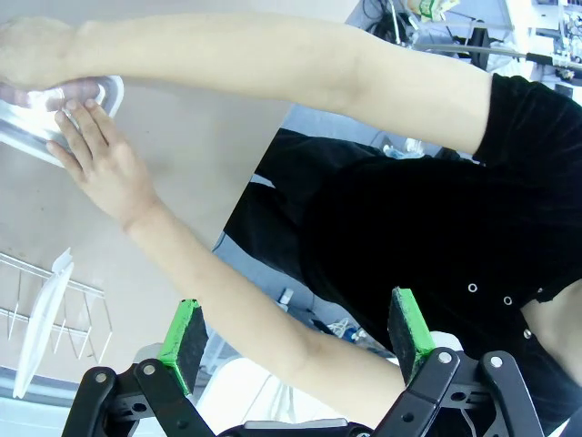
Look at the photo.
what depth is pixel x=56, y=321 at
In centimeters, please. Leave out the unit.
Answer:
42.9
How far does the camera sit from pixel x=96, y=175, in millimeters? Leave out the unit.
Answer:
324
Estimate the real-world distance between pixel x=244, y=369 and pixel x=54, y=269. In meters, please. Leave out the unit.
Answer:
0.583
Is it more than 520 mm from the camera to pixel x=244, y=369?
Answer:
yes
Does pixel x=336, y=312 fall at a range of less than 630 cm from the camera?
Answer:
yes
